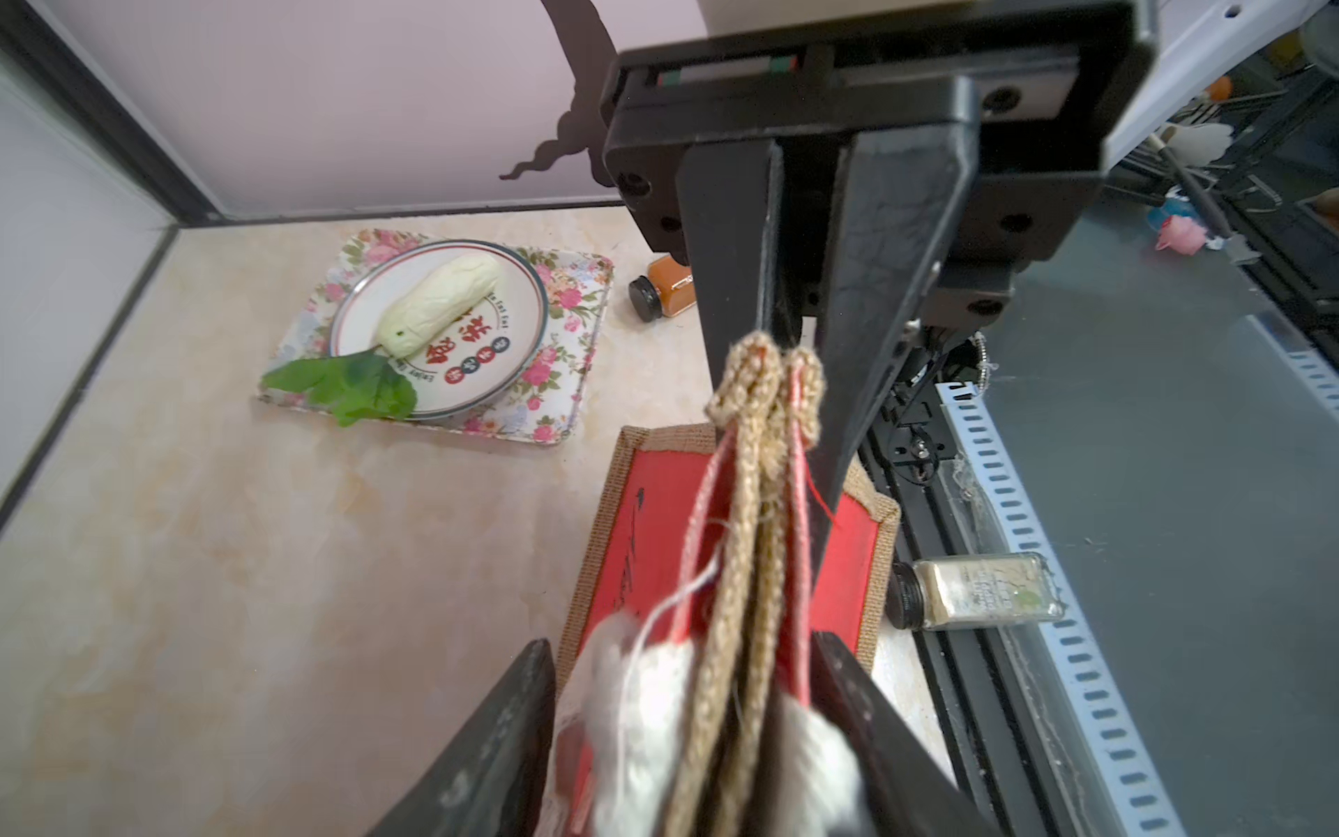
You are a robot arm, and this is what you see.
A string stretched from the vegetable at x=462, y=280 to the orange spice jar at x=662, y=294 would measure 189mm.
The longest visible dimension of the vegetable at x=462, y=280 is 126mm.
